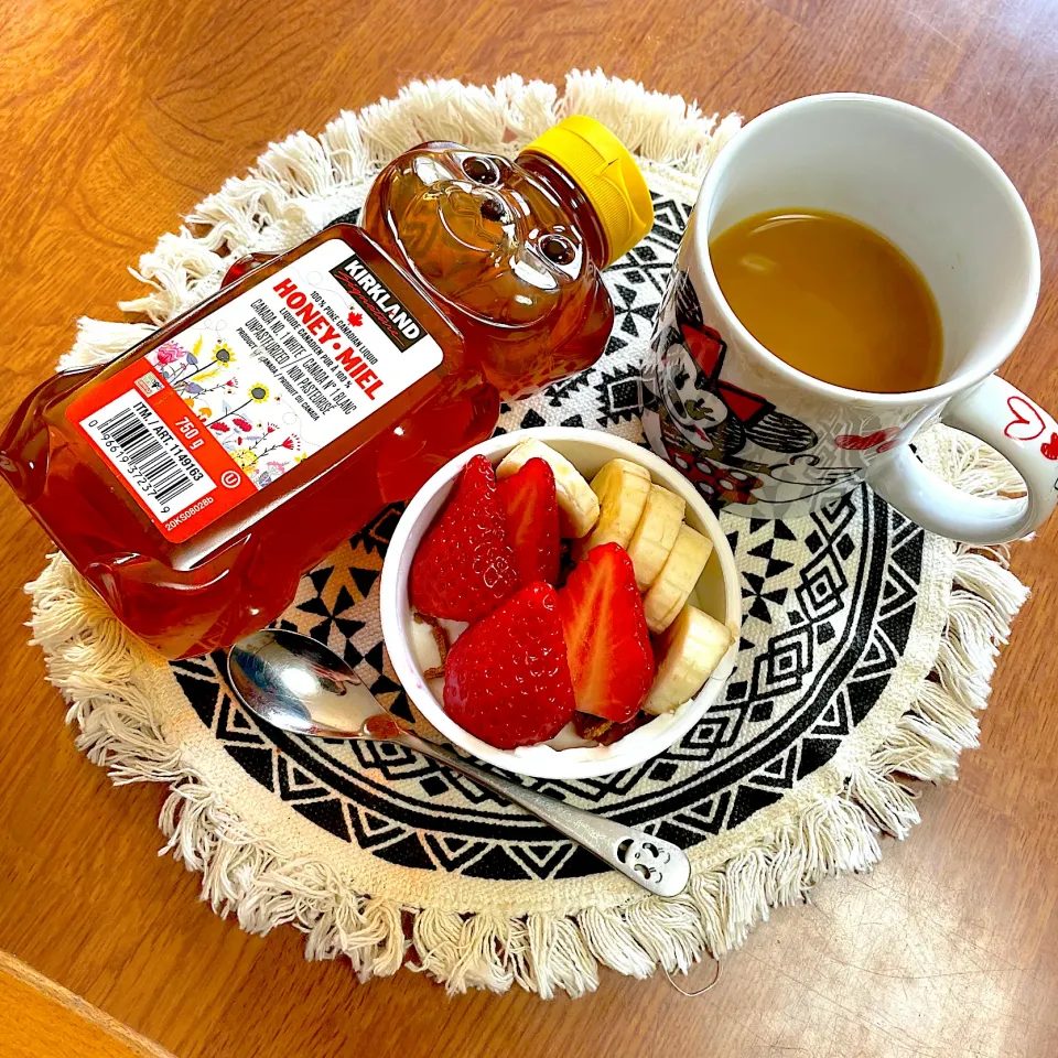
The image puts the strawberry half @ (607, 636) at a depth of 38.3 cm.
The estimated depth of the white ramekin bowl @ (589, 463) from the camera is 41.7 cm.
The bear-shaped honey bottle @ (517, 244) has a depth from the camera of 41.5 cm.
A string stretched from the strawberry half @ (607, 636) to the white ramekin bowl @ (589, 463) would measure 5.9 cm.
